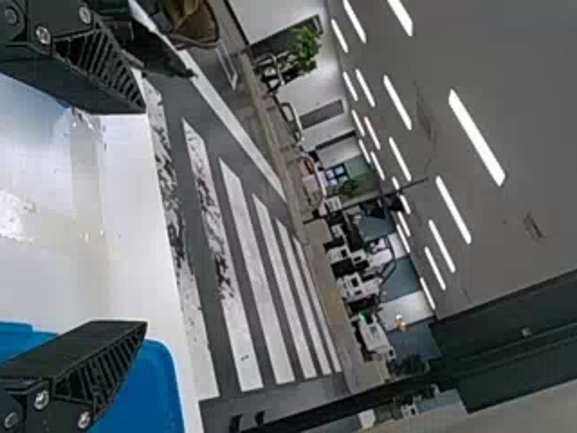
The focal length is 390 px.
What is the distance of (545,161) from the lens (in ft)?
11.164

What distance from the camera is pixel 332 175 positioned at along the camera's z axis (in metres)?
8.669

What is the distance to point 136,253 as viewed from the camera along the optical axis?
54.5cm

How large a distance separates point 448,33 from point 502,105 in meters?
1.111

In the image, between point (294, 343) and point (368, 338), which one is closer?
point (294, 343)

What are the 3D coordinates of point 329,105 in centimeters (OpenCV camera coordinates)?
(86.1, -236.5, 833.4)

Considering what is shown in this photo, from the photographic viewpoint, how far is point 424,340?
11.329m

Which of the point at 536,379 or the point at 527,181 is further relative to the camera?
the point at 527,181

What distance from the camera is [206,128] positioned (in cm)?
405.3

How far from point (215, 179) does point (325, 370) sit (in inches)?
115.79

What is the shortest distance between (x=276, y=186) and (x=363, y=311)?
4250mm

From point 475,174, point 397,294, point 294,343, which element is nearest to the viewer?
point 294,343

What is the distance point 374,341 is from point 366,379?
2.515m

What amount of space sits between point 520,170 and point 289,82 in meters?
5.429

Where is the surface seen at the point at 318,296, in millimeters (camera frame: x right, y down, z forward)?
(508, 1378, 6738)

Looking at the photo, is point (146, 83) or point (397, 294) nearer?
point (146, 83)

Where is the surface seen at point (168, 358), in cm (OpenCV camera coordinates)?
(-11.8, 13.9, 38.3)

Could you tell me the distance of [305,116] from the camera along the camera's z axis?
848.6 cm

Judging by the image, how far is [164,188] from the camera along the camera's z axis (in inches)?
99.95

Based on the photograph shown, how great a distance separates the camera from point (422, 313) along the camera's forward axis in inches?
410.87

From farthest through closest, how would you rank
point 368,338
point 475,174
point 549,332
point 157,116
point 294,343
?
1. point 368,338
2. point 475,174
3. point 294,343
4. point 157,116
5. point 549,332

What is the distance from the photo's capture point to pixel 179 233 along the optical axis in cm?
248.8

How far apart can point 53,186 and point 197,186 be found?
2.738 meters
